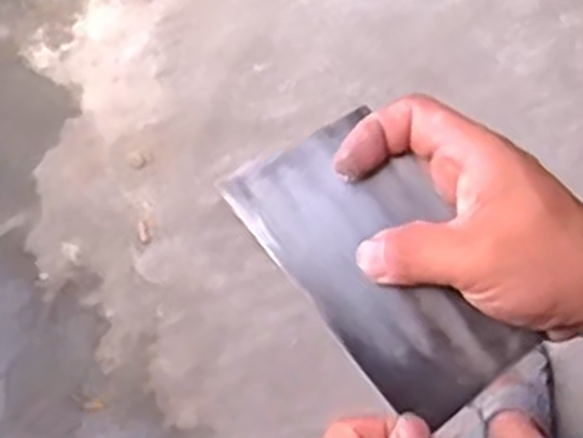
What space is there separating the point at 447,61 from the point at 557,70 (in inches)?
7.73

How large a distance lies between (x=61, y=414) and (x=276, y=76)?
67.2cm

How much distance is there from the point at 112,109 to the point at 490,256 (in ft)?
4.942

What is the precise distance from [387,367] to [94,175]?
1396 mm

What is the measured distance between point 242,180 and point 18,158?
1.411m

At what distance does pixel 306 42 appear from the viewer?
177.0cm

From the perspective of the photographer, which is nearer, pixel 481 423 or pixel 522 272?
pixel 522 272

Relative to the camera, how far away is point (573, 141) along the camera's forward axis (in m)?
1.627

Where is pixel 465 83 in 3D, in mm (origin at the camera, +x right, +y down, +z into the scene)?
(308, -239, 1712)

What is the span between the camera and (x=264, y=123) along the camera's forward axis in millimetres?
1714

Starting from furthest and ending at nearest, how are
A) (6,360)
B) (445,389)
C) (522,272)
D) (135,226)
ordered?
(135,226) → (6,360) → (445,389) → (522,272)

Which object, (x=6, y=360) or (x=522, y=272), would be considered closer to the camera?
(x=522, y=272)

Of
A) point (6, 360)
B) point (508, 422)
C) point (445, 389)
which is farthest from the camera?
point (6, 360)

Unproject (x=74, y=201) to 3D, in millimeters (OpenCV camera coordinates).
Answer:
(-373, -30, 1713)

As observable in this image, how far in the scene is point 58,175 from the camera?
5.709 ft

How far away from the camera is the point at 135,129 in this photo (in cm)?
176.8

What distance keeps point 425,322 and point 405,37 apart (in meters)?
1.422

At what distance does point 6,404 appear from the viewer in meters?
1.475

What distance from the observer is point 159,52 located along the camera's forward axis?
6.031 feet

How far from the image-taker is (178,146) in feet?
5.687

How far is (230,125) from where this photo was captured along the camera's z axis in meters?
1.709

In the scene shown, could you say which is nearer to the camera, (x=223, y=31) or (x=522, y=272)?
(x=522, y=272)

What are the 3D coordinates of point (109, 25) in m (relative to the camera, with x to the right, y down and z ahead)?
(-0.343, -0.364, 1.882)
